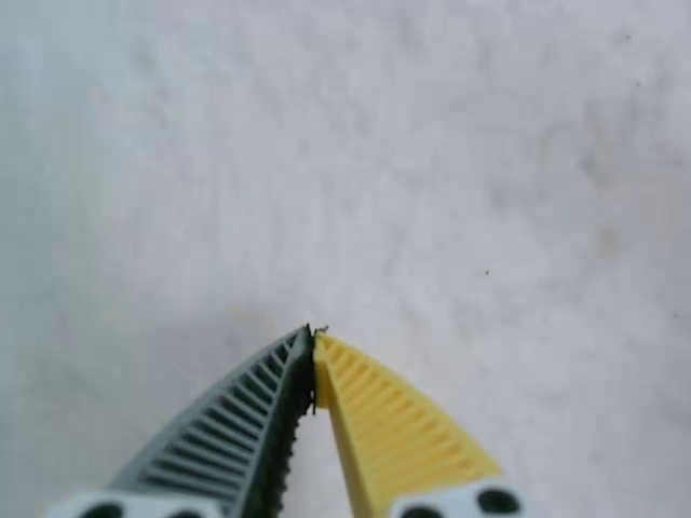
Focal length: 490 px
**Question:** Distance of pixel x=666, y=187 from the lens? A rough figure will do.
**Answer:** about 15 cm

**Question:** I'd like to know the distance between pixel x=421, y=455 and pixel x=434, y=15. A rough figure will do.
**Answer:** about 14 cm

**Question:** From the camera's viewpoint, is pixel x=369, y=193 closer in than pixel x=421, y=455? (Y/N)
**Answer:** N

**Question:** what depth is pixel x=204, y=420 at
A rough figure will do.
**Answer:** about 9 cm

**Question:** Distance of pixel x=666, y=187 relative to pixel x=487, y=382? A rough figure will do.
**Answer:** about 8 cm

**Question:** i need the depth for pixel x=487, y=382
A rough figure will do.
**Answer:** about 14 cm

